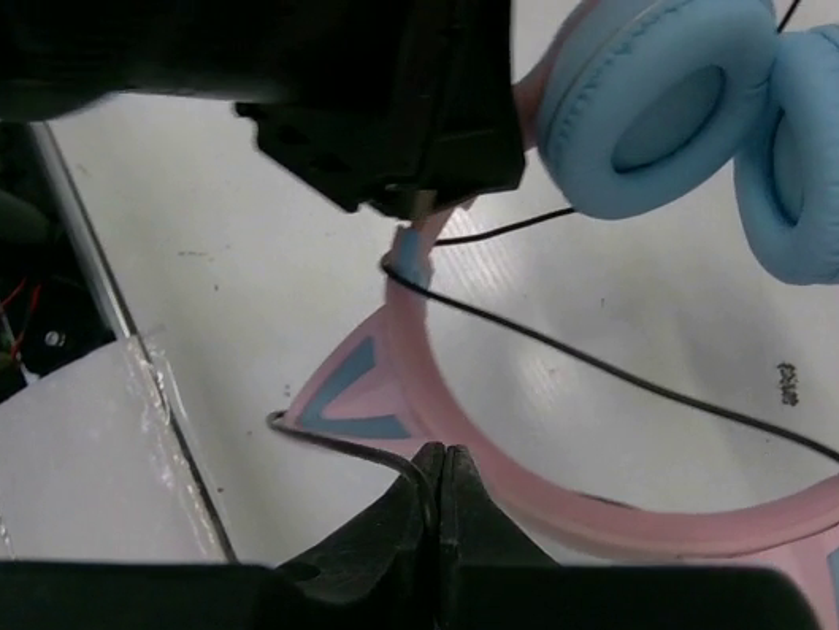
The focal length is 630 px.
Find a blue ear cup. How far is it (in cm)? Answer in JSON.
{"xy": [657, 88], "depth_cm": 18.7}
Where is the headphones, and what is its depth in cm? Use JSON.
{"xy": [838, 122], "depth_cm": 18.1}
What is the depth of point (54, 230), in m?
0.465
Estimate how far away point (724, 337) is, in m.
0.409
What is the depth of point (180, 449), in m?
0.442
